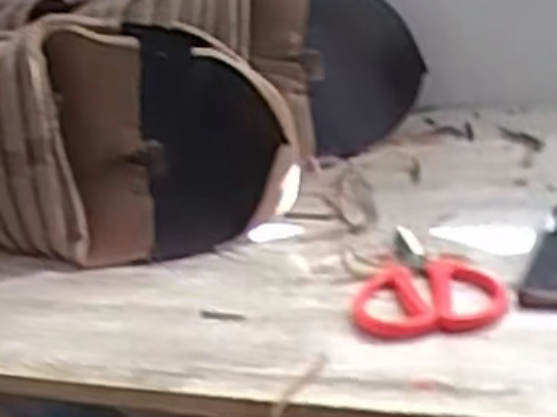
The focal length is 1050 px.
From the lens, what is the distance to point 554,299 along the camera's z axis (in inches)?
26.28

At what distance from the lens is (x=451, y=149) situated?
1035 mm

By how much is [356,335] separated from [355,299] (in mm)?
58

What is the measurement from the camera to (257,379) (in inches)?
24.76

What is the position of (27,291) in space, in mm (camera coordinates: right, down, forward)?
(-197, 65, 818)

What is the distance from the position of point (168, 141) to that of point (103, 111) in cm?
5.7

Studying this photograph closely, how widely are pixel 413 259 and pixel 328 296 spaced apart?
7.2 cm

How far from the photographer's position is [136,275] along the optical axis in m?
0.82

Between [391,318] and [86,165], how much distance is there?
33.1 centimetres

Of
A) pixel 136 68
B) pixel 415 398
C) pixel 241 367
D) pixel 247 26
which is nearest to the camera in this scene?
pixel 415 398

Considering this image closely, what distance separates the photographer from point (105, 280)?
2.699 feet

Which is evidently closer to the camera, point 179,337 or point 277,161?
point 179,337

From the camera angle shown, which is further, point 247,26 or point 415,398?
point 247,26

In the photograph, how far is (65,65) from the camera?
2.762ft

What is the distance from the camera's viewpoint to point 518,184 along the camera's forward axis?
907mm

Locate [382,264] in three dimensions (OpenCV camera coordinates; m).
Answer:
(0.075, 0.041, 0.761)

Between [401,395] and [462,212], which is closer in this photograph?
[401,395]

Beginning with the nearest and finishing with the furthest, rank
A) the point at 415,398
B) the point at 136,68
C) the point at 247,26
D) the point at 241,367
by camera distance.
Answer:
the point at 415,398 < the point at 241,367 < the point at 136,68 < the point at 247,26

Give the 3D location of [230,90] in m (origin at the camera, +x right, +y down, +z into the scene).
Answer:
(-0.039, -0.093, 0.843)

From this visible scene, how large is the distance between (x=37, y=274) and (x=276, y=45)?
1.111 ft

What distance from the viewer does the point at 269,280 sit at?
2.559 feet

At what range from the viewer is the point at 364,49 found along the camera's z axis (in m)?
1.06

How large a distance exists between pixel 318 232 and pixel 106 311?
19.1 centimetres
